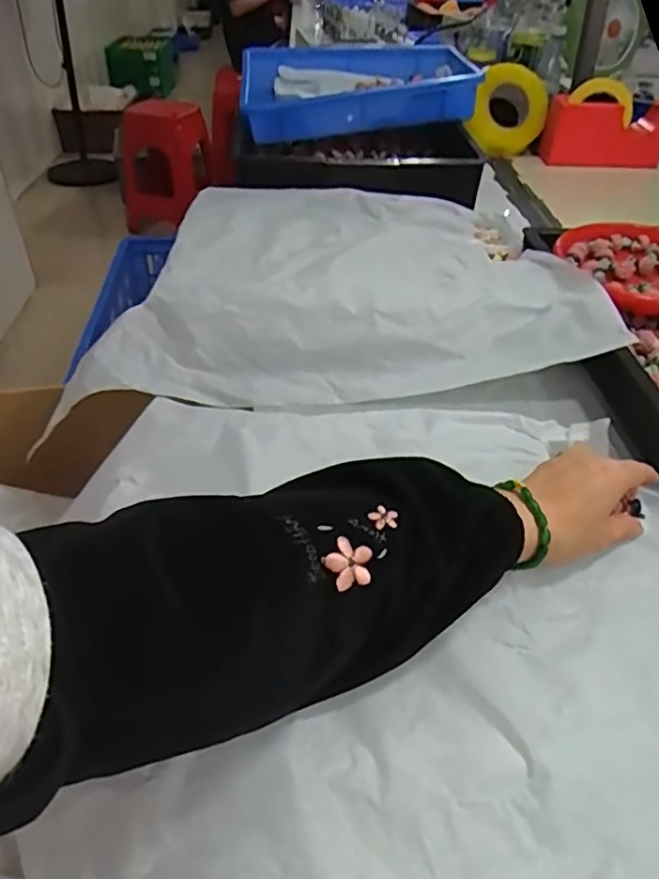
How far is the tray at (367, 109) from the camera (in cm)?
102.5
